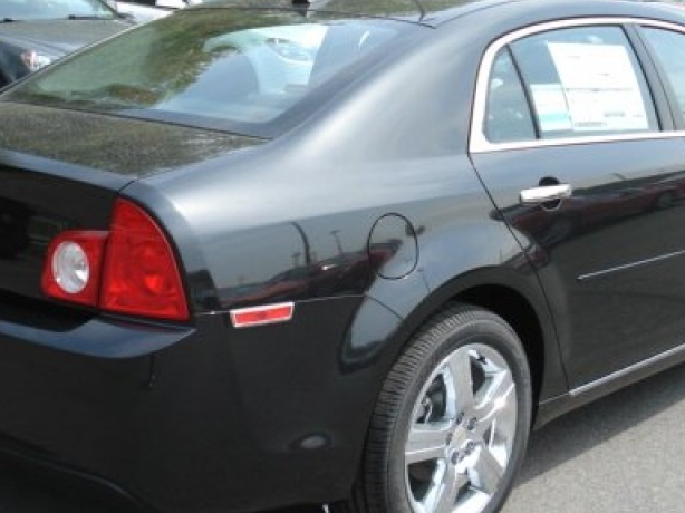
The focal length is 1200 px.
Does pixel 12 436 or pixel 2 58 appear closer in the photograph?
pixel 12 436

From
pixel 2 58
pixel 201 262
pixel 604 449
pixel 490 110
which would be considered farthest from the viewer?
pixel 2 58

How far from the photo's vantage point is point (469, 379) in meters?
3.42

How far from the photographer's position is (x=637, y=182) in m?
3.99

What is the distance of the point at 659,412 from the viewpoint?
15.3 ft

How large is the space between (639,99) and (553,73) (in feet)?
1.55

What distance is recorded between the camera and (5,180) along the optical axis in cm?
304

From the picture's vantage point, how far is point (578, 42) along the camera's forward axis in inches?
159

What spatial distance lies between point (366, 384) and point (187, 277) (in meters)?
0.59

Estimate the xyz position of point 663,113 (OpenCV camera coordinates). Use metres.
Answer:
(1.14, -0.51, 4.27)

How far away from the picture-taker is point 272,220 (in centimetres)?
295

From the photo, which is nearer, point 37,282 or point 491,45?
point 37,282

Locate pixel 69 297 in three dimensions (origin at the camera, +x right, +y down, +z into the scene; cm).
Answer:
(-66, 10, 291)

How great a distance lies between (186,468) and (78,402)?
30cm

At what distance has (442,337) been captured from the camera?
10.7 ft

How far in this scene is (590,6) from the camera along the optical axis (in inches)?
164

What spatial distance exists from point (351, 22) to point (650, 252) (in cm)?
127

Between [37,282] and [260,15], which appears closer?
[37,282]

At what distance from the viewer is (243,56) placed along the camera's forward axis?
3725 millimetres

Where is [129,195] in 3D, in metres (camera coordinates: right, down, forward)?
(-0.50, -0.14, 2.83)

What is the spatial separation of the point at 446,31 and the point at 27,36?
21.4 feet

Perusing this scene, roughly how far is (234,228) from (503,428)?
1171 mm

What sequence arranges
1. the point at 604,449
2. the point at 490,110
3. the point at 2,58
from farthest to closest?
the point at 2,58
the point at 604,449
the point at 490,110
